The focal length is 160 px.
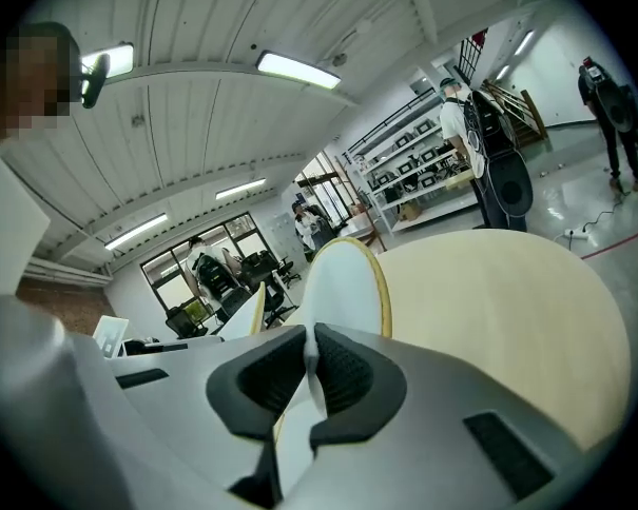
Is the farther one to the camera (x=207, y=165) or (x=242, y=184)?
(x=242, y=184)

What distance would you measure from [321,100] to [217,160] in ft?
6.874

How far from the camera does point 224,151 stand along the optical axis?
2.044 metres

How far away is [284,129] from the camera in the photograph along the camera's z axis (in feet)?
7.831

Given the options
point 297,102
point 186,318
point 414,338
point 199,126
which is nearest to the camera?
point 414,338

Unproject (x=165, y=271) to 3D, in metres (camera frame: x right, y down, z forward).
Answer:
(-3.884, 0.489, 3.042)

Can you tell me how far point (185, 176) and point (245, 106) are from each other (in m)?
1.499

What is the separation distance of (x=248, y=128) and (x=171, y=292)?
163.37 inches

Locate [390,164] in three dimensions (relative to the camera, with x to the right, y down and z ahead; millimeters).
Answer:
(1394, -1706, 2633)

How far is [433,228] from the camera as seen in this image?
7.752 feet

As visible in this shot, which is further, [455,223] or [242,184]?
[242,184]

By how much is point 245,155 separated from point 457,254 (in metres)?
3.360

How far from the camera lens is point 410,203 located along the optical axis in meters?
2.655

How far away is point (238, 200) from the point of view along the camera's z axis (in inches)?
168.81

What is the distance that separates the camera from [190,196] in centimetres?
253.3

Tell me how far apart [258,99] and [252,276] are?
2415mm

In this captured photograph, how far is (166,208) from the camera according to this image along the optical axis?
2.253 metres

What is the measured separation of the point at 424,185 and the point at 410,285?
276.1 cm

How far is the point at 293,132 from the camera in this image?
2637 mm

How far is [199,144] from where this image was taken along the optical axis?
1.585m

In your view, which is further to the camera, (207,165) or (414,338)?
(207,165)

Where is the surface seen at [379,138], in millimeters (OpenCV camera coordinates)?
(1125, -2108, 2383)

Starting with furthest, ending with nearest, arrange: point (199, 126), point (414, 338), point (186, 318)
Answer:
point (186, 318) > point (199, 126) > point (414, 338)
